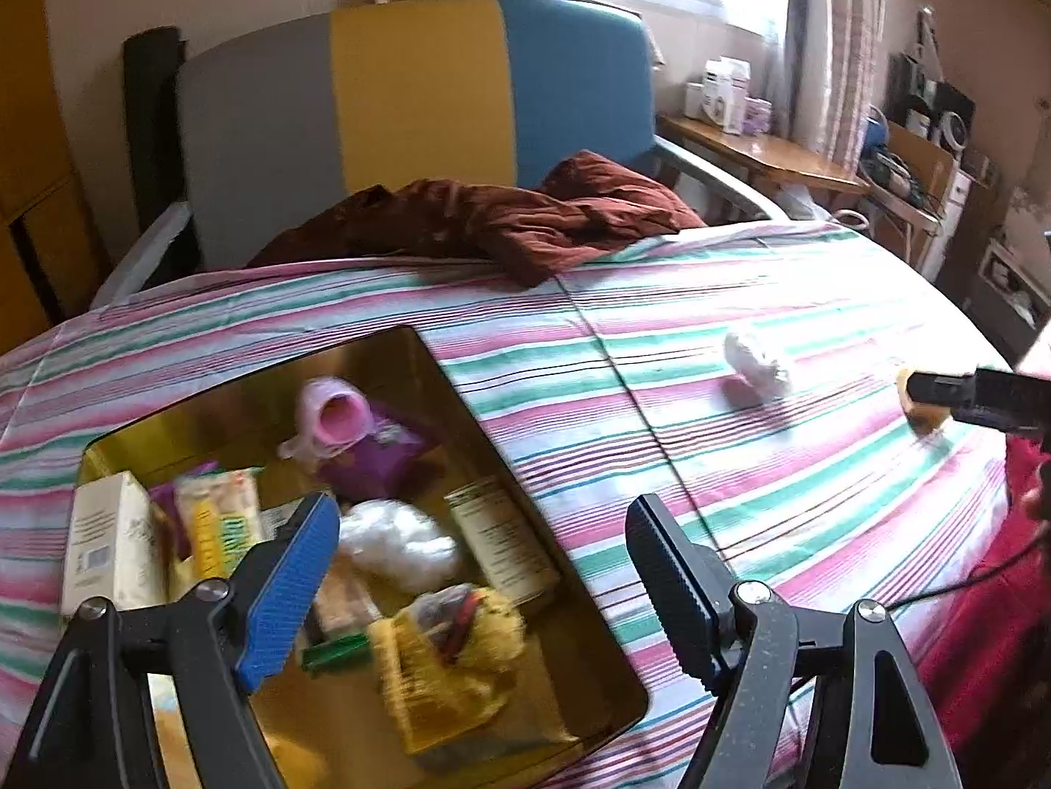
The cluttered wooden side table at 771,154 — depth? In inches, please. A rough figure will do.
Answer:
That's 38 inches.
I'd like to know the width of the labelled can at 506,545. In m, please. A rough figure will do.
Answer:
My estimate is 0.03 meters.
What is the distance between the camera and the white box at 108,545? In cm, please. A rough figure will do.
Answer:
Roughly 18 centimeters from the viewpoint.
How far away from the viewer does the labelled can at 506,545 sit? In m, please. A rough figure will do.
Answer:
Close to 0.21 meters.
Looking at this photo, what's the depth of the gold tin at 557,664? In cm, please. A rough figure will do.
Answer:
20 centimeters.
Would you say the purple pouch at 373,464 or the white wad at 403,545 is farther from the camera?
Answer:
The purple pouch, I'd say.
